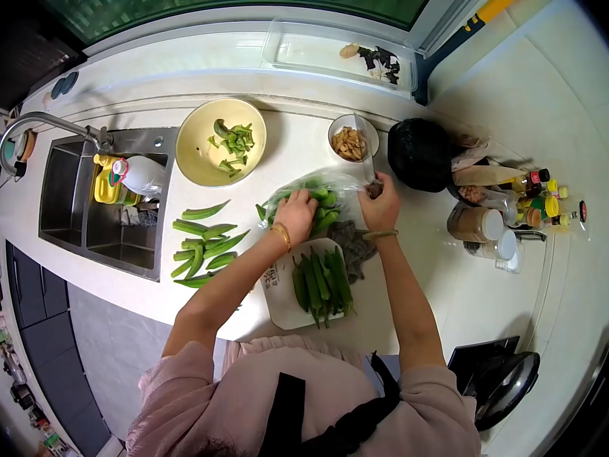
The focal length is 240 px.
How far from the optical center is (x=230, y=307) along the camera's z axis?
337 millimetres

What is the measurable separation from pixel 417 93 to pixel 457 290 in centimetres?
54.4

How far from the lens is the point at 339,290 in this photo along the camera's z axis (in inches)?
19.12

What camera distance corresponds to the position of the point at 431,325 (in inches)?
12.32

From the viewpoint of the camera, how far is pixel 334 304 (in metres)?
0.51

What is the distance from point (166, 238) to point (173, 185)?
136 mm

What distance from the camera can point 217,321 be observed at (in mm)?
307

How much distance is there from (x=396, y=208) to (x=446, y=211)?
0.964 ft

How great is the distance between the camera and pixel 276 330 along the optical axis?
49.4 cm

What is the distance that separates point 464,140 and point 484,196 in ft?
0.55

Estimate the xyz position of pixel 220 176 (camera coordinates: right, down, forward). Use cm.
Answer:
(-18.9, -11.8, 49.8)

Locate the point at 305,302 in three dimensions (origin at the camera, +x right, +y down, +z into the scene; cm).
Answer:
(0.3, 16.9, 51.7)

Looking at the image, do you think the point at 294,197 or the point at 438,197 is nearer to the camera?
the point at 294,197

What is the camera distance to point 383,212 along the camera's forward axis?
387 mm

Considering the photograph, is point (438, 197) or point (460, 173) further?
point (438, 197)

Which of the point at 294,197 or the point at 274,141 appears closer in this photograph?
the point at 294,197

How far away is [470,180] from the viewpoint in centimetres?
45.1

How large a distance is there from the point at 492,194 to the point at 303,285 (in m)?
0.55

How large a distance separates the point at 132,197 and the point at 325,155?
654mm

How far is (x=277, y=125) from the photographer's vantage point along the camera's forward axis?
0.53 m

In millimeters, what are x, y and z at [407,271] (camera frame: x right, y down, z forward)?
(170, 70, 358)
